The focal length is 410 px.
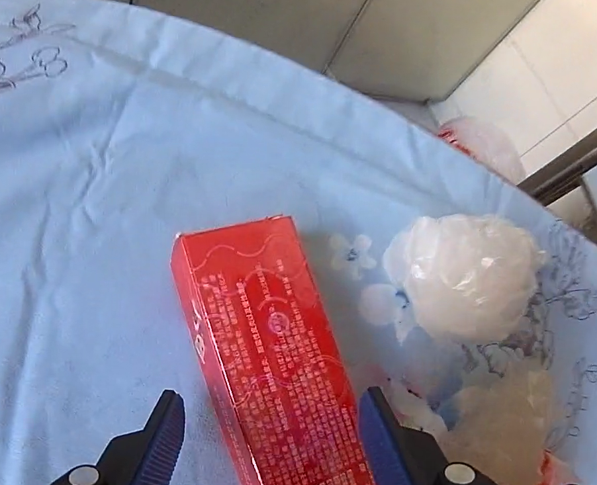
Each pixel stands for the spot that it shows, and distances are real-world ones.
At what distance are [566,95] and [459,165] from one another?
72.2 cm

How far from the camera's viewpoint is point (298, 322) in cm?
13.1

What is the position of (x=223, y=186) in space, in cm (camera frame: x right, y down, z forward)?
(-3.1, -2.3, 16.8)

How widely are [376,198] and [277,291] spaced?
0.084 metres

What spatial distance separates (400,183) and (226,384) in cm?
13.3

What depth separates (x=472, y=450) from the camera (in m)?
0.130

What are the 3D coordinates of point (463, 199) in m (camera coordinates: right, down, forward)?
(0.091, -0.026, 0.213)

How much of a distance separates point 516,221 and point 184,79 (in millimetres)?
197

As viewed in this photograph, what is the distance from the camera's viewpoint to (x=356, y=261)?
178 millimetres

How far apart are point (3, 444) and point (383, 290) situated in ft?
0.544

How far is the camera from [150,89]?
0.168 m

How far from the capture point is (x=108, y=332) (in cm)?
13.1

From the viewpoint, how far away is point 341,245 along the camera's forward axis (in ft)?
0.586

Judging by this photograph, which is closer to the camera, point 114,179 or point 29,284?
point 29,284

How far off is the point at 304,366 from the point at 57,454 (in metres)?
0.091

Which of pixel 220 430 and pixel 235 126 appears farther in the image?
pixel 235 126

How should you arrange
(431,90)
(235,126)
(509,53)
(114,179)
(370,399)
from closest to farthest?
(370,399) < (114,179) < (235,126) < (509,53) < (431,90)

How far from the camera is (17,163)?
0.137 metres

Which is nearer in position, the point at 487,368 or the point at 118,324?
the point at 118,324

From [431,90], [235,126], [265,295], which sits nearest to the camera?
[265,295]

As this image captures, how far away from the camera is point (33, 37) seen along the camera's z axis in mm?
151

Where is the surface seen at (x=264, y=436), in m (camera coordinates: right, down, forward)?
(-0.010, 0.058, 0.113)

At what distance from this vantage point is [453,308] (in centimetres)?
14.9
